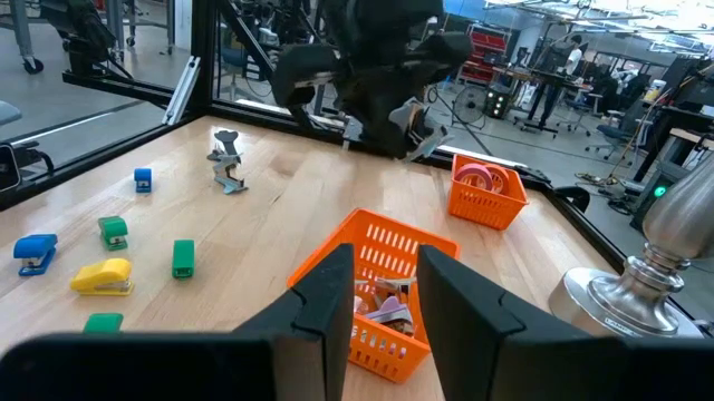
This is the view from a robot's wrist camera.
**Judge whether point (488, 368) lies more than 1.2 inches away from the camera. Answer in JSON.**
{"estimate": true}

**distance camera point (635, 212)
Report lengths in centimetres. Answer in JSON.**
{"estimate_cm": 332.5}

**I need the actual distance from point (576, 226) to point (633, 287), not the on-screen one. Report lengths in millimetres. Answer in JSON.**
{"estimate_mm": 282}

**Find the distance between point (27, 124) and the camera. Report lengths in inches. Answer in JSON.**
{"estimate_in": 81.2}

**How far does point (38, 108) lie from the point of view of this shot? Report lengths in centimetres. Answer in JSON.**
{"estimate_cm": 228.5}

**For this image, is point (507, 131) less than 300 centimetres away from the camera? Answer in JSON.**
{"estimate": false}

